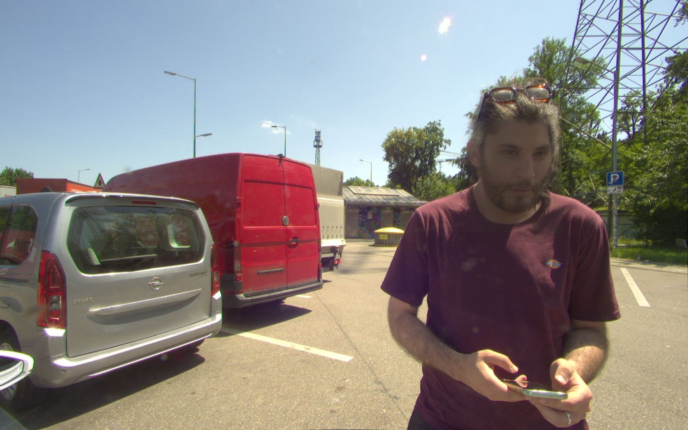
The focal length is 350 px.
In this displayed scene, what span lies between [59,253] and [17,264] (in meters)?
0.48

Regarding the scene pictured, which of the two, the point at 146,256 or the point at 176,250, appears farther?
the point at 176,250

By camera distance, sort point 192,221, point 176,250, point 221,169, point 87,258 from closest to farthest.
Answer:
1. point 87,258
2. point 176,250
3. point 192,221
4. point 221,169

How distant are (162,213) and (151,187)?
3.27m

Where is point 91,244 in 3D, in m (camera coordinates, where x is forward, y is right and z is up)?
(3.08, -2.21, -0.19)

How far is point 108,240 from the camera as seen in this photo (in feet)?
10.0

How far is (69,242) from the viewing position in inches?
110

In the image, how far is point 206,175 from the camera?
17.6 ft

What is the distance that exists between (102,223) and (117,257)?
0.31m

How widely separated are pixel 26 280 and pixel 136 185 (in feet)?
14.3

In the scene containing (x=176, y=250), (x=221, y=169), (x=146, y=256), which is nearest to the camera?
(x=146, y=256)

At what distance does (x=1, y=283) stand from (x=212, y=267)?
170 centimetres

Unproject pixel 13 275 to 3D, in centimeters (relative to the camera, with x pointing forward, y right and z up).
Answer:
(279, -263, -41)

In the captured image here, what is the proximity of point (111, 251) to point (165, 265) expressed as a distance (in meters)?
0.46

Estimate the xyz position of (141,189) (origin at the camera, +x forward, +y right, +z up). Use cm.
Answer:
(650, -374, 58)

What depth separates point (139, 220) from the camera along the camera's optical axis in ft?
10.9

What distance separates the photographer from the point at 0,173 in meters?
61.7

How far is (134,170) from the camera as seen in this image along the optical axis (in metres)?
6.88

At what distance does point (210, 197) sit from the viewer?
17.2ft

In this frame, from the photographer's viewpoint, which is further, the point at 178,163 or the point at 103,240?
the point at 178,163

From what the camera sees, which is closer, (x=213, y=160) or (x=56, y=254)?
(x=56, y=254)

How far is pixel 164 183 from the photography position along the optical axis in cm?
607

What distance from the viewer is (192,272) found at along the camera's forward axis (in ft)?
11.9
